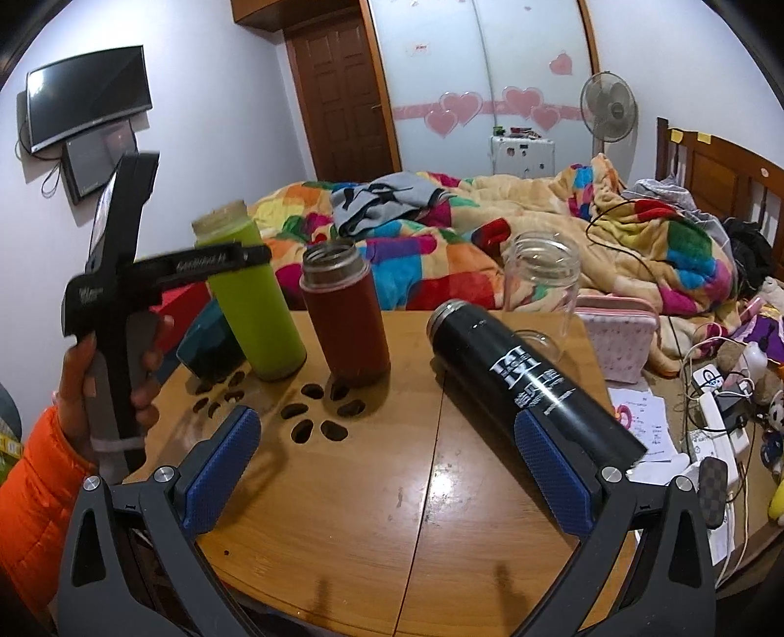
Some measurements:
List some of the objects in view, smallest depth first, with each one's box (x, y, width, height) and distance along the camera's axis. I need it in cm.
1. black bottle: [427, 300, 219, 238], 20.5 cm
2. clear glass jar: [502, 231, 78, 131], 21.2 cm
3. red bottle: [300, 240, 90, 147], 21.8 cm
4. green bottle: [192, 200, 115, 181], 25.4 cm
5. pink pouch: [575, 295, 85, 88], 36.2 cm
6. colorful blanket: [249, 155, 489, 176], 55.4 cm
7. gray garment: [330, 172, 124, 65], 77.5 cm

